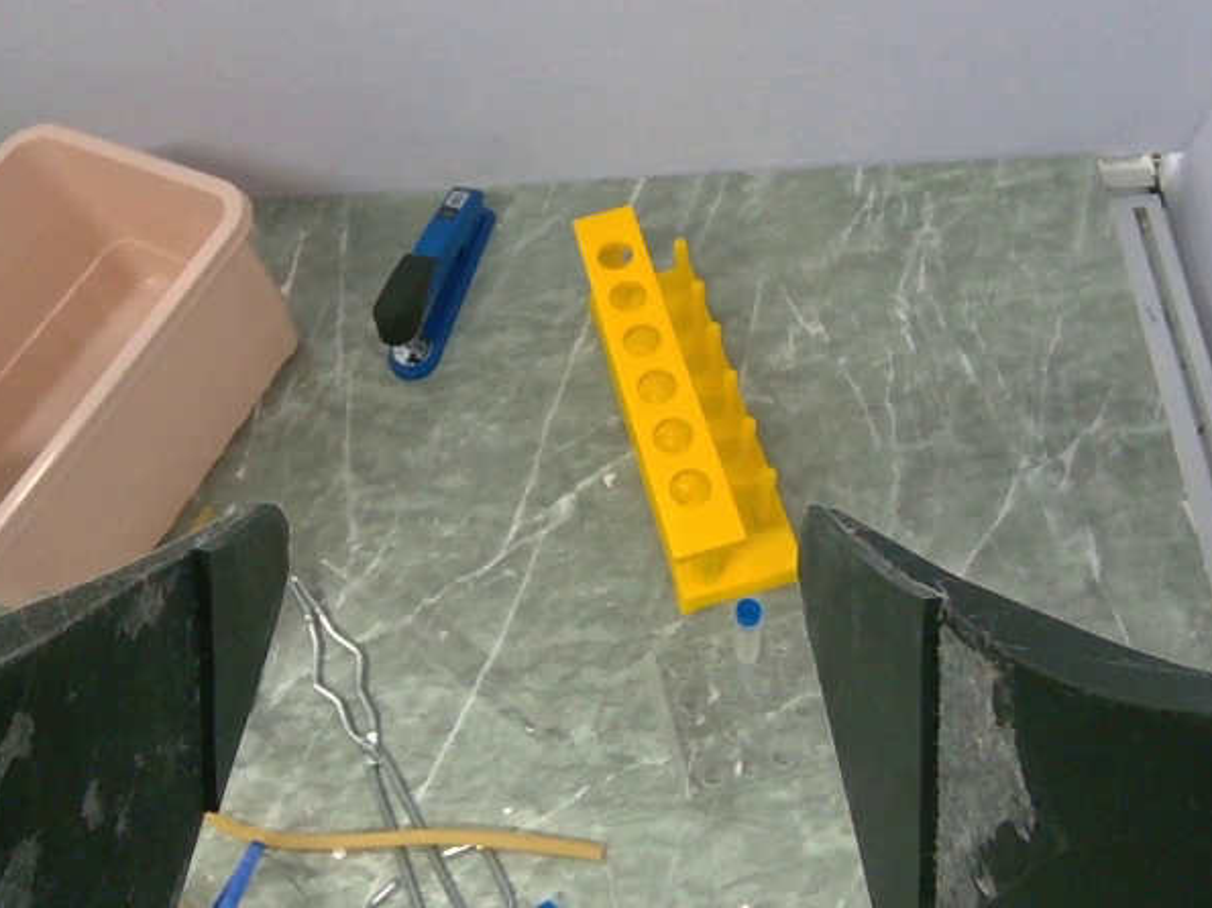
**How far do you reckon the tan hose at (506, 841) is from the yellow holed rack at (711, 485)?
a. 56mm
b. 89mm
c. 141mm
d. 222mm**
d

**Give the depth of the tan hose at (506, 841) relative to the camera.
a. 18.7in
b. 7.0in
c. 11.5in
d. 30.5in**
a

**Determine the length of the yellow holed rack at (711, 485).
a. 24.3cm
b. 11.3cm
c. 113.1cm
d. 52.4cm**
a

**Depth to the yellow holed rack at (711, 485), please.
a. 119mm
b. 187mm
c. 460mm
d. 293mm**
c

